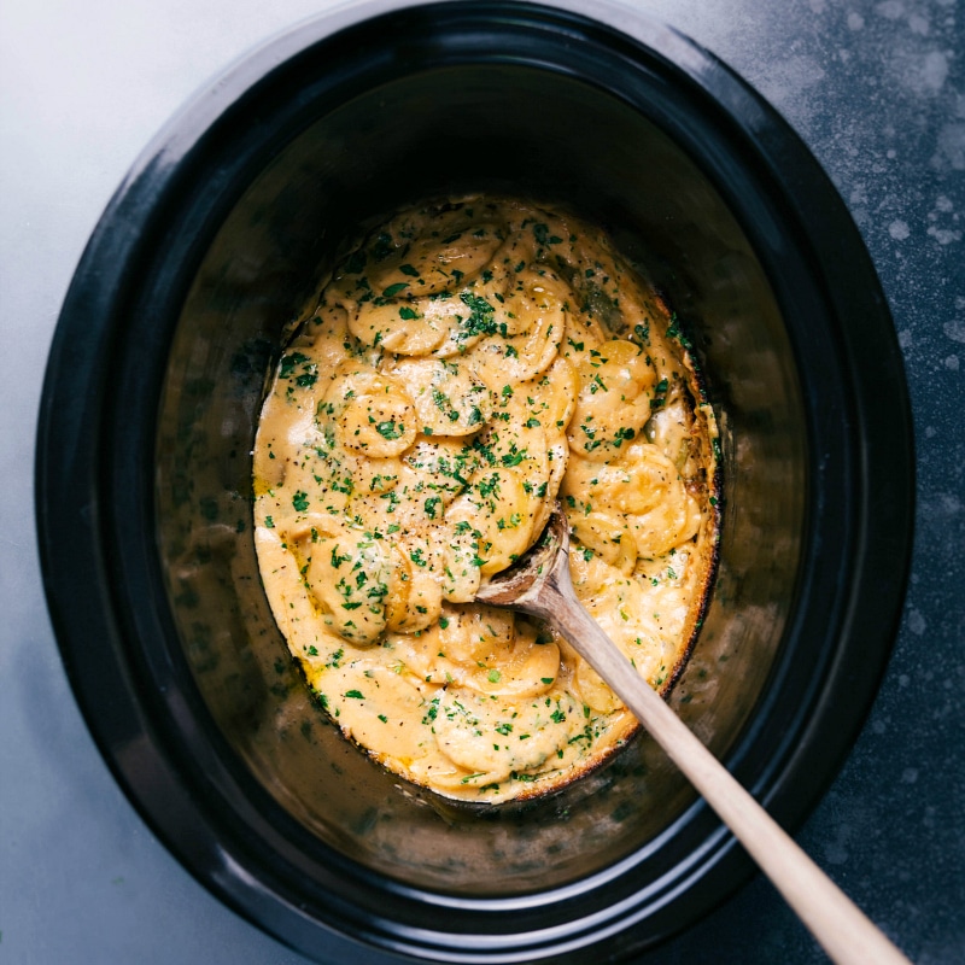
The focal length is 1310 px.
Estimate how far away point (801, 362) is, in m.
0.401
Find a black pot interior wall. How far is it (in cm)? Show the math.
Pixel: (229, 391)
Endpoints: (452, 892), (489, 65)
Apparent span = sqrt((489 - 452)^2 + (892 - 65)^2) = 828 px
Physical span ≈ 28.0 cm
Distance from the camera = focal length * physical span / apparent span = 1310 * 28.0 / 828 = 44.3 cm
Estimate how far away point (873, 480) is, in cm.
39.7
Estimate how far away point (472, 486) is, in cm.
47.4
